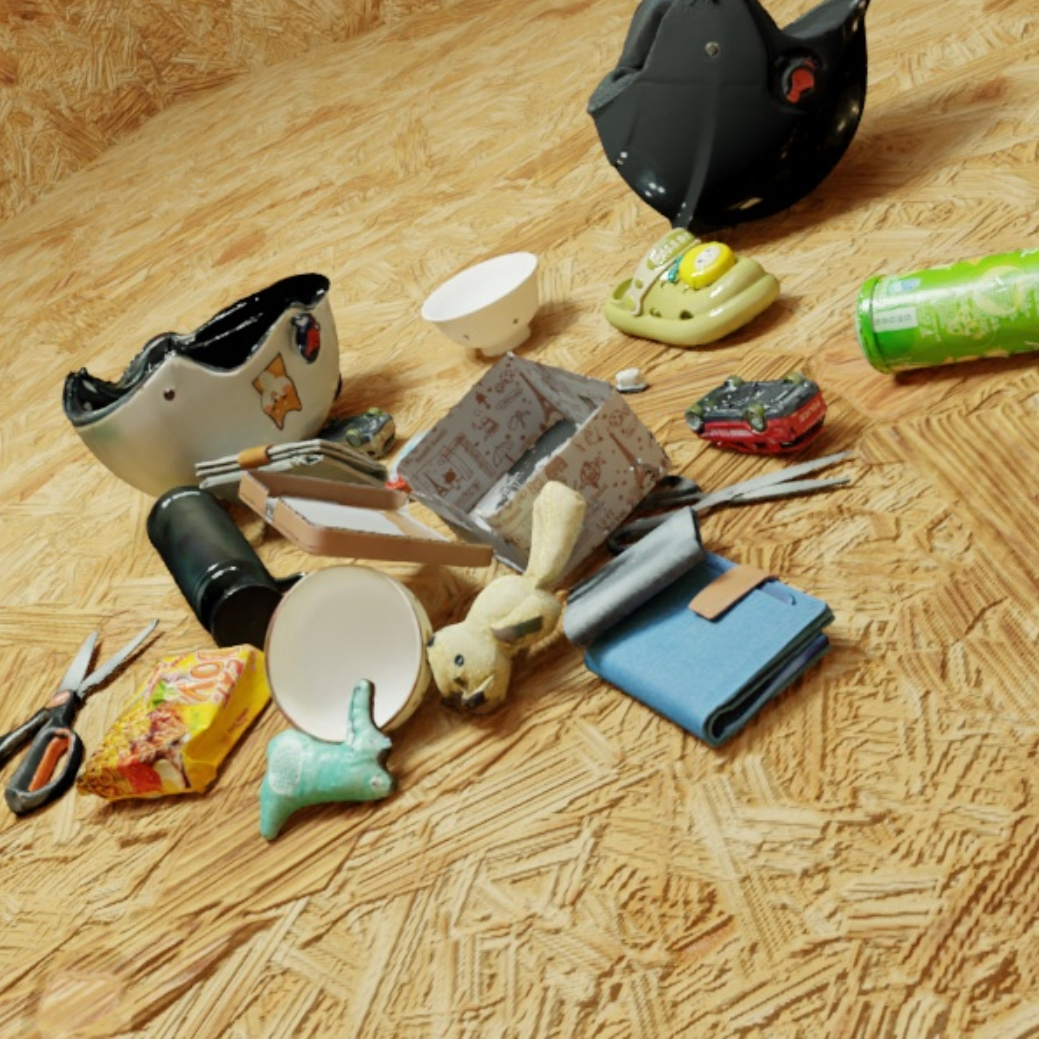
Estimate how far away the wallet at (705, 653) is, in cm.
92.3
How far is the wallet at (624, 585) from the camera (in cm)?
99.5
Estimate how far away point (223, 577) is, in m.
1.243
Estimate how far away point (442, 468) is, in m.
1.055
